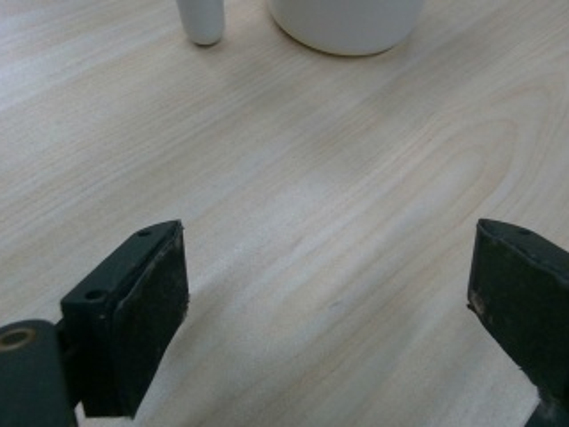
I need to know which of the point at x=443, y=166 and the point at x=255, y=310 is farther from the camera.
the point at x=443, y=166
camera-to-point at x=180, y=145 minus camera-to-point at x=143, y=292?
68 mm
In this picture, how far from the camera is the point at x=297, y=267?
122 mm
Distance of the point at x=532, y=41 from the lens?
184 mm
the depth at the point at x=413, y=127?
153 mm
